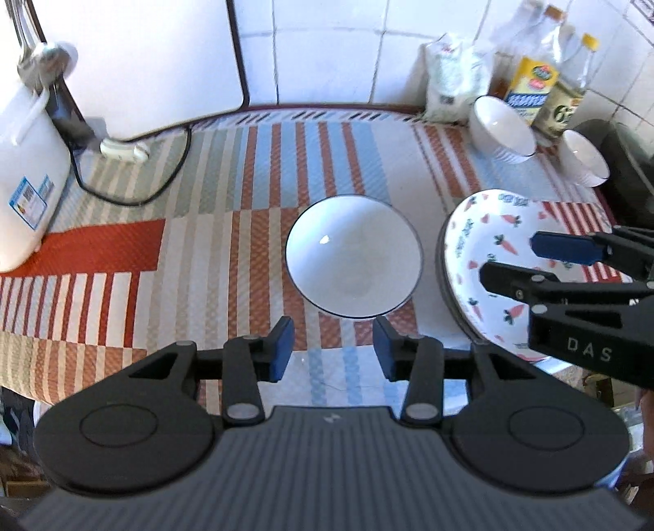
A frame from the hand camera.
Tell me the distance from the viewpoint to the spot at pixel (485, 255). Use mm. About 306 mm from the camera.
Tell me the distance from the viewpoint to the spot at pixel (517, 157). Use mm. About 351 mm from the camera.
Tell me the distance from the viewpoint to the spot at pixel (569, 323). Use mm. About 83 mm from the camera.
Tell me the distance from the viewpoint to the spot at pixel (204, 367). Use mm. About 88 mm from the camera.
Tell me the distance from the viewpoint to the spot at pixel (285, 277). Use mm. About 310 mm from the camera.
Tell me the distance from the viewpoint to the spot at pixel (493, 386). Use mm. About 64 mm from the camera.
